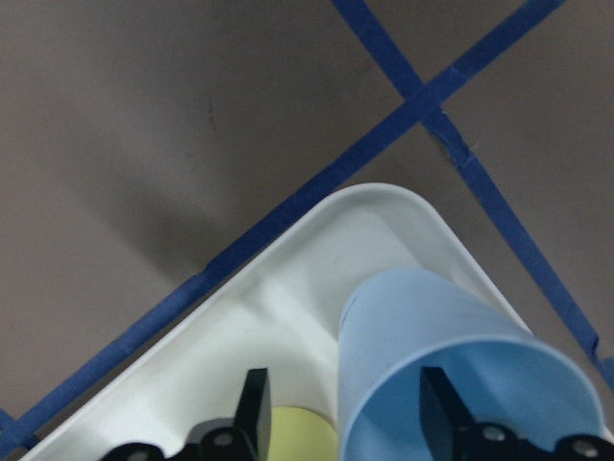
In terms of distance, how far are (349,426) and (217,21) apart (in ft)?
0.512

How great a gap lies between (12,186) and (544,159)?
0.773 ft

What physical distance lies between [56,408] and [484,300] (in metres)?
0.222

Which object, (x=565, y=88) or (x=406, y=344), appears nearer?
(x=406, y=344)

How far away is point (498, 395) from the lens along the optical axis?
178mm

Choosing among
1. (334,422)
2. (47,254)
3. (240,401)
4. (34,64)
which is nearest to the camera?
(240,401)

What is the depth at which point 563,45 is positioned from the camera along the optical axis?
188 mm

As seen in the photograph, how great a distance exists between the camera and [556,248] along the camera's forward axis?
0.713 ft

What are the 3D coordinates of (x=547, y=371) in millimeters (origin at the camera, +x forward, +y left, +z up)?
(164, -85, -52)

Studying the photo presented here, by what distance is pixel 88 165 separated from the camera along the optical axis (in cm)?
19.3

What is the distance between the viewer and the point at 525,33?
18.6 cm

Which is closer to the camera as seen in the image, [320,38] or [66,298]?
[320,38]

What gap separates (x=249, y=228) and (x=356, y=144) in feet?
0.200

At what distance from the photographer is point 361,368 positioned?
0.143 meters

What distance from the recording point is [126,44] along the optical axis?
0.588 feet

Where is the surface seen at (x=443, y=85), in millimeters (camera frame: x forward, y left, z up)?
(191, -55, 61)

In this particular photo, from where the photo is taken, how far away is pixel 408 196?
0.657 ft

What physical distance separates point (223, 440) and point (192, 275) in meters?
0.111

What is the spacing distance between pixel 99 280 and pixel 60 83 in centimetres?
8.8

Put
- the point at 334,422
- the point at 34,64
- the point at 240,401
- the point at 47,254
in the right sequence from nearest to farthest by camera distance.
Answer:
the point at 240,401
the point at 34,64
the point at 47,254
the point at 334,422

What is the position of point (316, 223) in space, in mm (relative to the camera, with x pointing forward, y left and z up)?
(204, -1, 3)

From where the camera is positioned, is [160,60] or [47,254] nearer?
[160,60]

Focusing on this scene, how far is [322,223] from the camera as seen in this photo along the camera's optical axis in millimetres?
205
